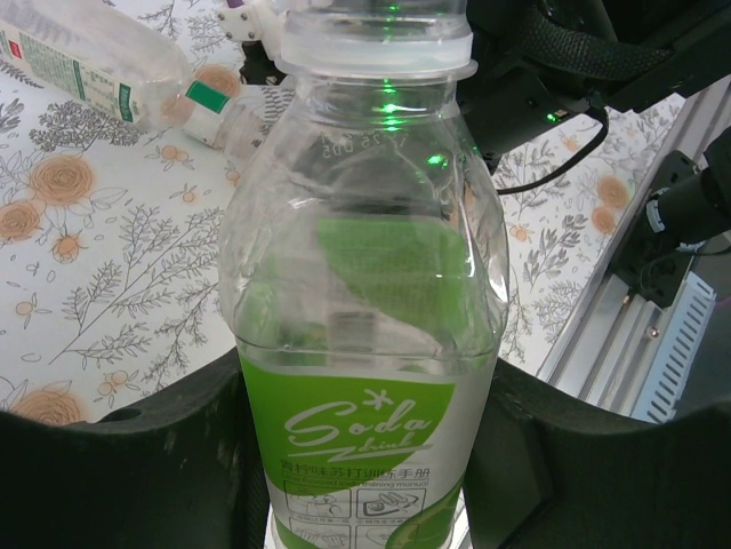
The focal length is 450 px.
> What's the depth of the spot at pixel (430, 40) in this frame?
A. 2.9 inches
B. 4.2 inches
A. 2.9 inches
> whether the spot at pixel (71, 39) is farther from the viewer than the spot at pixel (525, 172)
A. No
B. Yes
A. No
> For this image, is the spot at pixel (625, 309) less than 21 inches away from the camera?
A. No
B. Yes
B. Yes
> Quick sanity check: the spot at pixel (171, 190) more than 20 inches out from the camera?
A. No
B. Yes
A. No
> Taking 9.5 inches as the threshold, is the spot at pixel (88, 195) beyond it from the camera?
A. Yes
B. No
A. Yes
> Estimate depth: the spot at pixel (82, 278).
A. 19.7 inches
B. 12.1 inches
B. 12.1 inches
